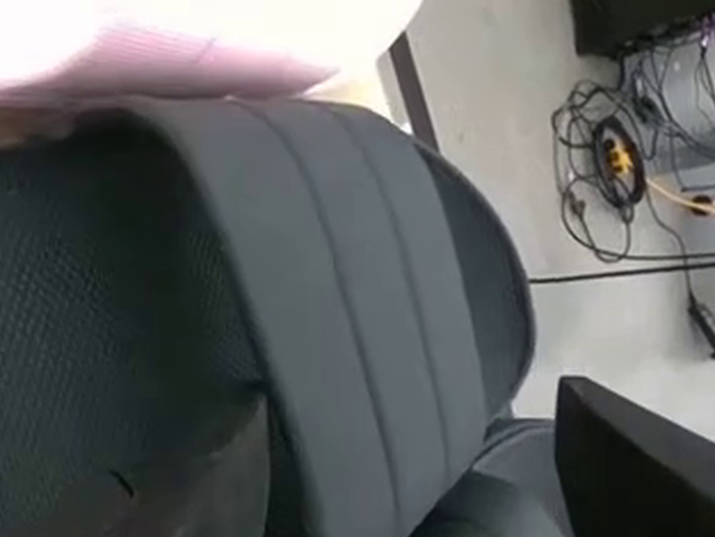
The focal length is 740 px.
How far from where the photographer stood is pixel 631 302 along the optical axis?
2.254m

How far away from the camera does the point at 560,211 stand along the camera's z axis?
2.080 m

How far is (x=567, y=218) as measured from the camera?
2098mm

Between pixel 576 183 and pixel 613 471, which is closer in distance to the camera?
pixel 613 471

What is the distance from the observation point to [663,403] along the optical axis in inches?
90.62

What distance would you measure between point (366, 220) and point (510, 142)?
75.21 inches

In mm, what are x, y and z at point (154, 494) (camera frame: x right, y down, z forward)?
(-19, 21, 68)

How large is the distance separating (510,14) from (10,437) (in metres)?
2.123

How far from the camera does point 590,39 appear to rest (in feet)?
7.380

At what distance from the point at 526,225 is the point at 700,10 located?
0.769 metres

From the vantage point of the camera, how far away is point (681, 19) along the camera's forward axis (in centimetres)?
207.2

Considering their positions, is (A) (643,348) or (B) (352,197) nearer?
(B) (352,197)

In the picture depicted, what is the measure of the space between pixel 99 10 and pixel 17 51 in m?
0.015

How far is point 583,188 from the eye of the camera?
2.170 metres

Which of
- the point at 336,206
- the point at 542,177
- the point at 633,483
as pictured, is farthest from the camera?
the point at 542,177

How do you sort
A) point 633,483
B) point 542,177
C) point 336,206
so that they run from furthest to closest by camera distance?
point 542,177, point 336,206, point 633,483

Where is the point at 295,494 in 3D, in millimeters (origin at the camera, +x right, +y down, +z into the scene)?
(-10, 35, 114)

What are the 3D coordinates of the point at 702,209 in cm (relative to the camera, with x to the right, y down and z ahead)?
(117.2, -20.1, 253.2)

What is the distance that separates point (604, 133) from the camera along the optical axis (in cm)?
226.1

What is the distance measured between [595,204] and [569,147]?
187 millimetres

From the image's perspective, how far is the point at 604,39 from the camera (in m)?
2.224

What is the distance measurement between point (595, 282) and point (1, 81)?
2.154 meters
